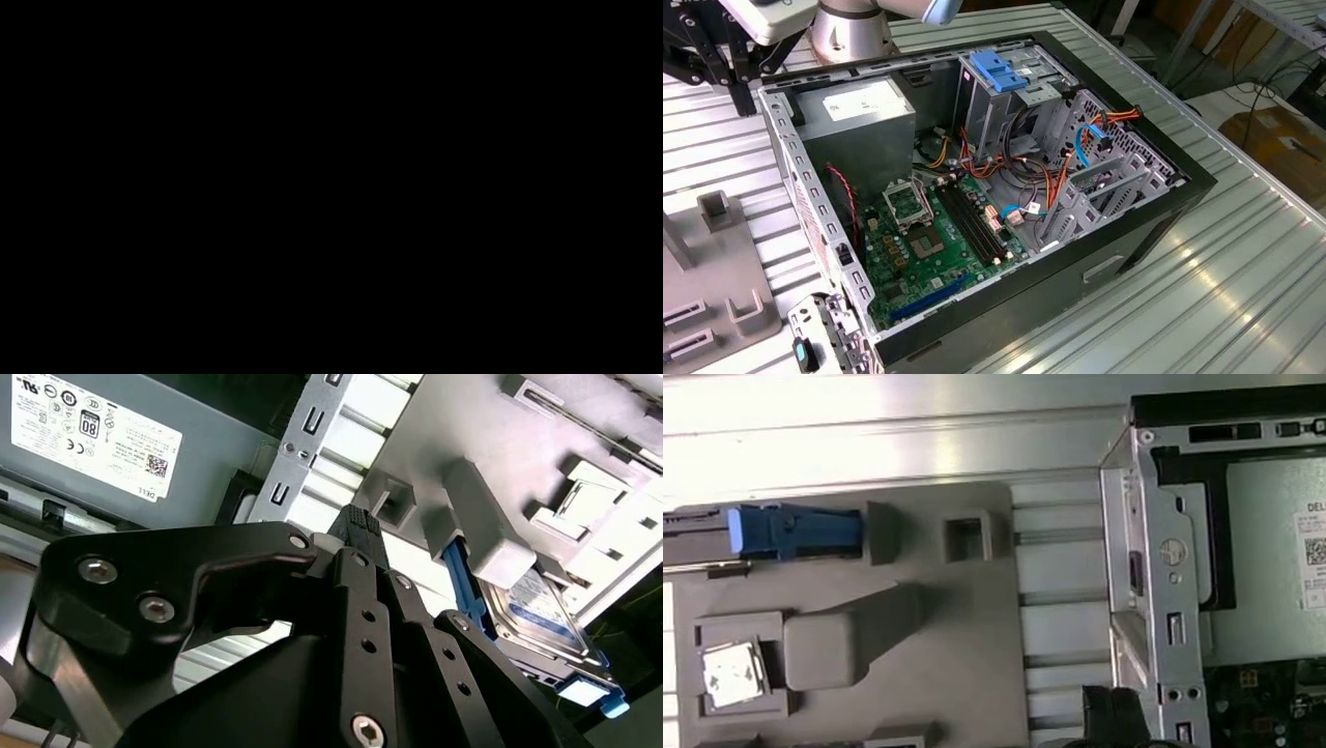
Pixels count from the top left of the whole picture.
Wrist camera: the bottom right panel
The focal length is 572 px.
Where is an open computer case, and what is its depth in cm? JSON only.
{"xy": [1170, 571], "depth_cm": 20.0}
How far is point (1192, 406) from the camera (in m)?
0.208
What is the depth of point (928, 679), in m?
0.359
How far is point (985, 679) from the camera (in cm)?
36.1
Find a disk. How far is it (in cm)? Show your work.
Location: (795, 531)
Endpoints: (795, 506), (795, 559)
Span in pixels = 559 − 506 = 53 px
Physical span ≈ 2.3 cm
Depth = focal length × physical span ÷ span in pixels = 572 × 2.3 ÷ 53 = 24.8 cm
